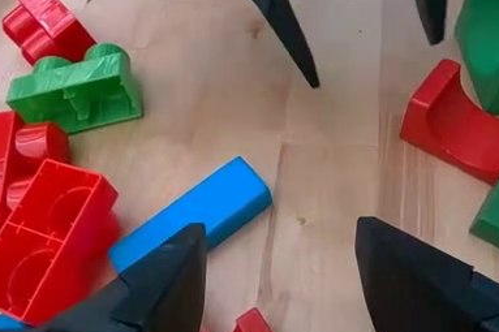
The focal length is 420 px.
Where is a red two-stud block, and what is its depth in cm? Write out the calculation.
Position in the image: (42, 26)
Opposite edges: (22, 49), (67, 8)
Apparent span = √((67 - 22)² + (49 - 8)²) = 61 px
True span ≈ 3.6 cm
Distance = focal length · true span / apparent span = 420 · 3.6 / 61 = 24.8 cm
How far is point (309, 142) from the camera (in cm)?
21.0
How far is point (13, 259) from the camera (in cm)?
17.0
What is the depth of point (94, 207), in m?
0.176
